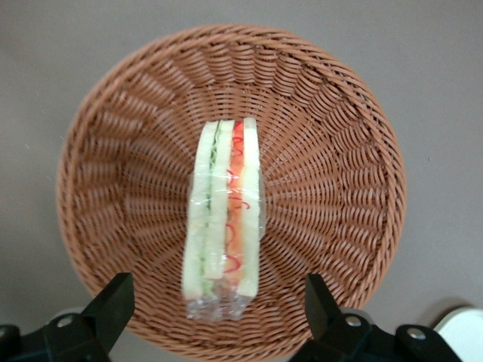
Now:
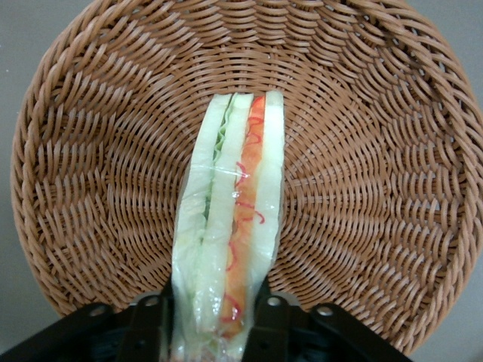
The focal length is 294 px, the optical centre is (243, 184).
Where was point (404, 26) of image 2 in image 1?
[334, 70]
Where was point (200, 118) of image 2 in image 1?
[195, 140]
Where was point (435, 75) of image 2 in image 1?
[356, 102]
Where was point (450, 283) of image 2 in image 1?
[385, 247]
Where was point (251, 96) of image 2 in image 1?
[233, 121]
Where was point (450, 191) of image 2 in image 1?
[379, 181]
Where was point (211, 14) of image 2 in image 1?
[200, 66]
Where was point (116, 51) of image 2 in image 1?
[132, 95]
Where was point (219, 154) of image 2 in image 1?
[214, 165]
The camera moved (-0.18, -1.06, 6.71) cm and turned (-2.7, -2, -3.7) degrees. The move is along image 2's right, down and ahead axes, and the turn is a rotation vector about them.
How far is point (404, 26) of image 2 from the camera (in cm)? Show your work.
In image 1: (334, 70)
Lens distortion: small
Without the rotation = (334, 70) rotated by (2.7, 2, 3.7) degrees = (355, 59)
Shift in x = 355 - 404 = -49 px
Pixels from centre = 355 - 243 = 112 px
Depth = (focal length · move right - pixels from centre · move ahead) / shift = (294 · (-0.18) - 112 · 6.71) / (-49) = (-52.92 - 751.52) / (-49) = -804.44 / (-49) = 16.4 cm
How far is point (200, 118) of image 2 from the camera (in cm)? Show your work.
In image 1: (195, 140)
Lens distortion: small
Without the rotation = (195, 140) rotated by (2.7, 2, 3.7) degrees = (209, 123)
Shift in x = 209 - 200 = 9 px, too small to triangulate
Estimated depth ≈ 21.0 cm
